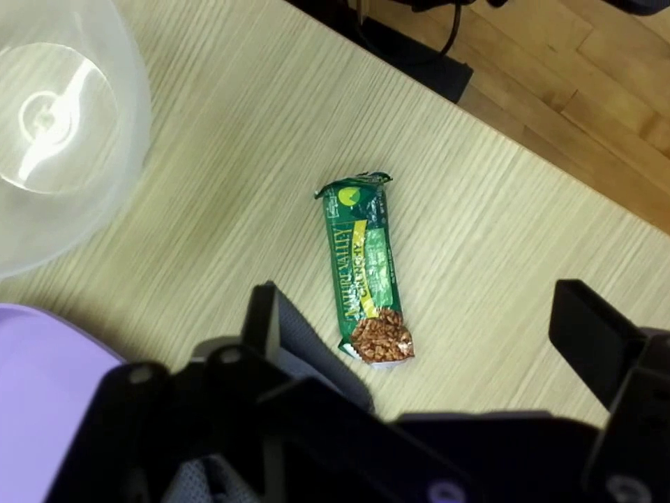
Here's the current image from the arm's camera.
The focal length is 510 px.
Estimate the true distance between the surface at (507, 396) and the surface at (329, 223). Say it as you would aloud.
Seven inches
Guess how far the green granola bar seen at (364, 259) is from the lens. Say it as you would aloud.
Fourteen inches
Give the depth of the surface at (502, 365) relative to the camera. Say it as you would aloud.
Fifteen inches
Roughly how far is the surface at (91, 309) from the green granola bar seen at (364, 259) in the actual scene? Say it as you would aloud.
Eight inches
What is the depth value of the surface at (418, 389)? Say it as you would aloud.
Fifteen inches
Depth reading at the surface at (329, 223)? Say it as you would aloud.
Fourteen inches
